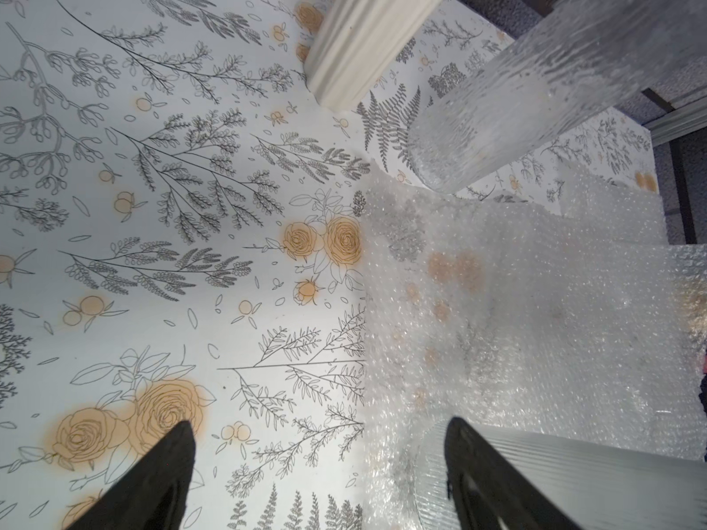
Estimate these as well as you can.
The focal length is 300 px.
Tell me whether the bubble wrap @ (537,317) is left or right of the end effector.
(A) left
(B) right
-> B
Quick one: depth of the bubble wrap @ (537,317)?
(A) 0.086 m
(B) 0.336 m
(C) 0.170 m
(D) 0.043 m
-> B
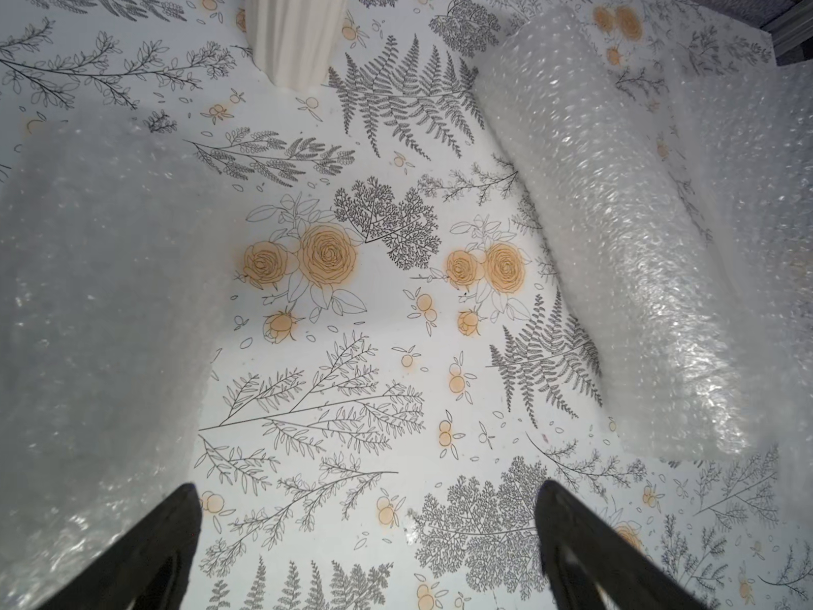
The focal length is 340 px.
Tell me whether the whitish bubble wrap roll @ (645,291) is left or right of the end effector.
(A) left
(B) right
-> B
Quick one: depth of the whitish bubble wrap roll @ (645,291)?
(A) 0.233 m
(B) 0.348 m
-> A
